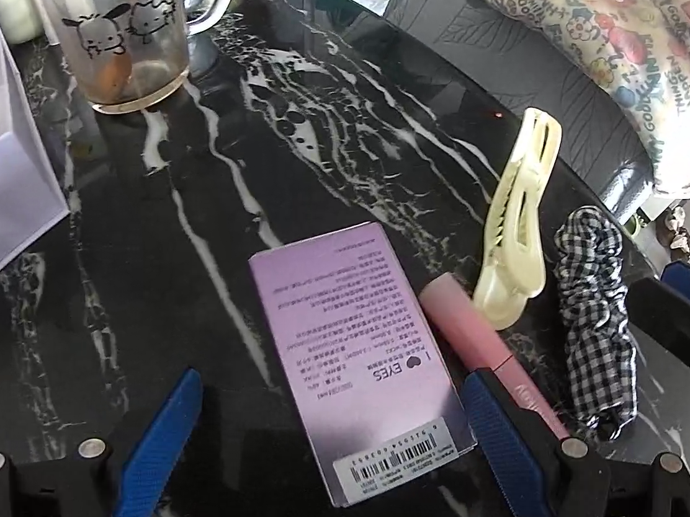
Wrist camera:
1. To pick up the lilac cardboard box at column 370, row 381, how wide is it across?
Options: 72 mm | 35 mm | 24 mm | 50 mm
50 mm
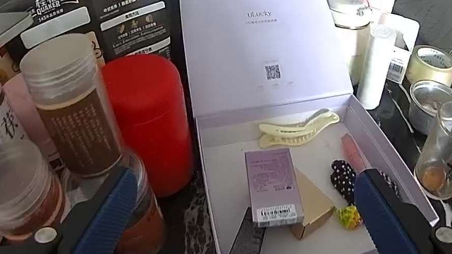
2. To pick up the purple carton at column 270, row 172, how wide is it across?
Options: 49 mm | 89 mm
49 mm
